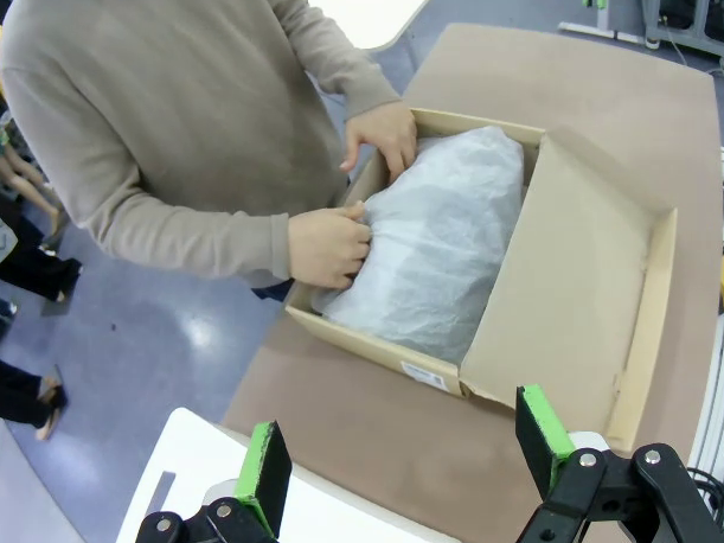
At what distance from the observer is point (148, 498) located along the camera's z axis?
412 mm

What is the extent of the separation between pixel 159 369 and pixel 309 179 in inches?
62.56

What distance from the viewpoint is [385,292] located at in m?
0.457

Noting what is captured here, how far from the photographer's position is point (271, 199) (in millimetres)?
665

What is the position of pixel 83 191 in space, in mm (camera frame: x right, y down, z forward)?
(-349, -101, 455)

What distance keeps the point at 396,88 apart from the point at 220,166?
5.623 feet

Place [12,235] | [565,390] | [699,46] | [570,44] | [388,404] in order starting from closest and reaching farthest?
[565,390], [388,404], [570,44], [699,46], [12,235]

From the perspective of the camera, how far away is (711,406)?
489mm

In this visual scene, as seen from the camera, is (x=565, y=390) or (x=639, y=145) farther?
(x=639, y=145)

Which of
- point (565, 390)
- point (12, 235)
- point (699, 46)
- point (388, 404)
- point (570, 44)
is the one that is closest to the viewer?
point (565, 390)

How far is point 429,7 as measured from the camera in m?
2.363

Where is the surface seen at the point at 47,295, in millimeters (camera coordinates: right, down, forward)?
(-2077, 155, 2317)

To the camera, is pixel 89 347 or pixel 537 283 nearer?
pixel 537 283

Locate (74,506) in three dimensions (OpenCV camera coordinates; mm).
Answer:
(-1544, 1250, 1684)

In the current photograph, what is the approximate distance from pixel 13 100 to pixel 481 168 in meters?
0.590

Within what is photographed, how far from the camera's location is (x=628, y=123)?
23.71 inches

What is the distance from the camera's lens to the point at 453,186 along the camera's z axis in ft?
1.622

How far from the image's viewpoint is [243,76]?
53.9 centimetres

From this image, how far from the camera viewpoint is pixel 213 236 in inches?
18.56

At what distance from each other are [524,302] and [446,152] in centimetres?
21.6

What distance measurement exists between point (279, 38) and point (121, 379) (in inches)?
77.63

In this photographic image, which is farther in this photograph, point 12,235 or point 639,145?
point 12,235

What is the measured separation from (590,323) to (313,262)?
0.327 m
